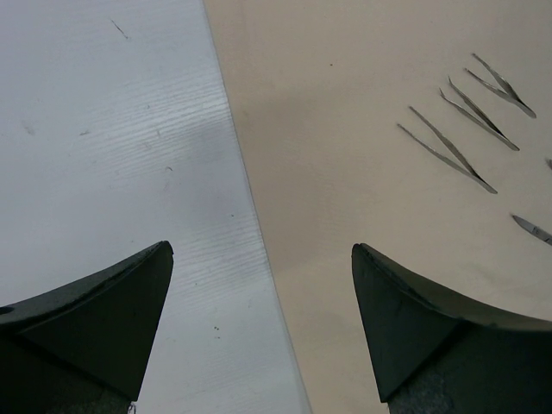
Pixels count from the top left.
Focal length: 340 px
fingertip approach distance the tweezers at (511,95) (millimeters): 230
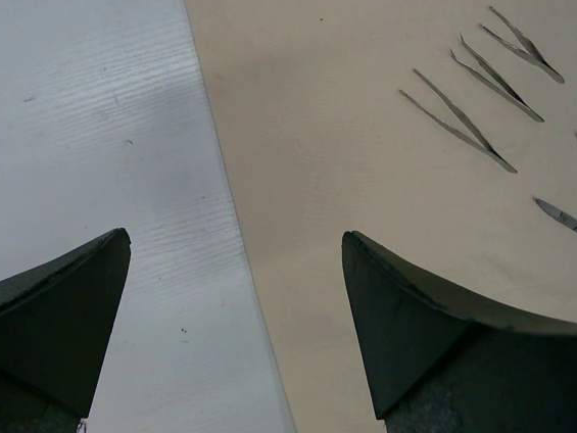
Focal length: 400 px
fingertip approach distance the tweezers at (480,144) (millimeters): 175
